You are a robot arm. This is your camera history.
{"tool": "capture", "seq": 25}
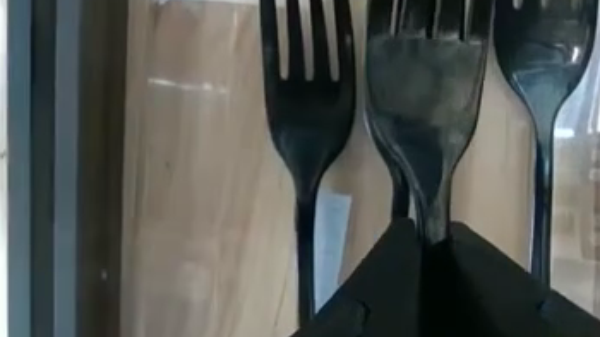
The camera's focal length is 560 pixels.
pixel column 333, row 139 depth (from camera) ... 13.6 centimetres
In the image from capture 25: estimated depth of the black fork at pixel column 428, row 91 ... 9.4 centimetres
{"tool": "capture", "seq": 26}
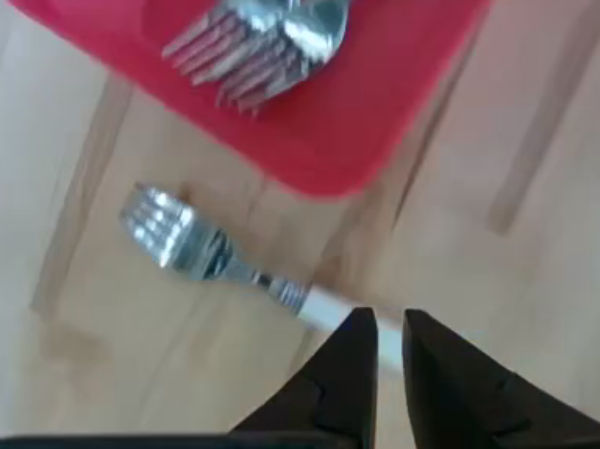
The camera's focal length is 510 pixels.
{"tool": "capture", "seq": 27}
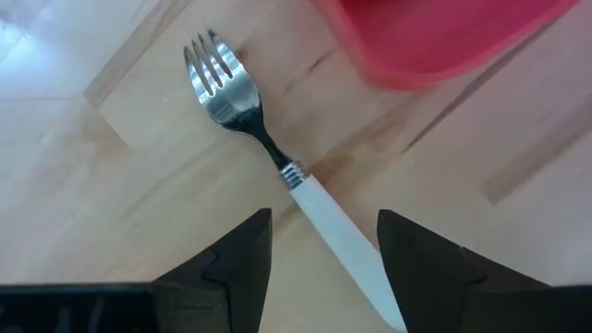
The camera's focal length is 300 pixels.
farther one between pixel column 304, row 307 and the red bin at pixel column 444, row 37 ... Pixel column 304, row 307
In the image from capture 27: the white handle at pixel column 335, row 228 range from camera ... 13.1 centimetres
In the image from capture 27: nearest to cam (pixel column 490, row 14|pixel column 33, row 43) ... Pixel column 490, row 14
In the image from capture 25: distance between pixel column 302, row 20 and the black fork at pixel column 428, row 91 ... 5.3 centimetres
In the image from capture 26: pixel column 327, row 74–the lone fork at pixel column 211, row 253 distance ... 8.6 centimetres
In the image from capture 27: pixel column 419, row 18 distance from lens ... 12.7 centimetres
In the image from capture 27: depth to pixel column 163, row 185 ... 15.1 centimetres
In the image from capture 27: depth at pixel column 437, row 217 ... 13.5 centimetres
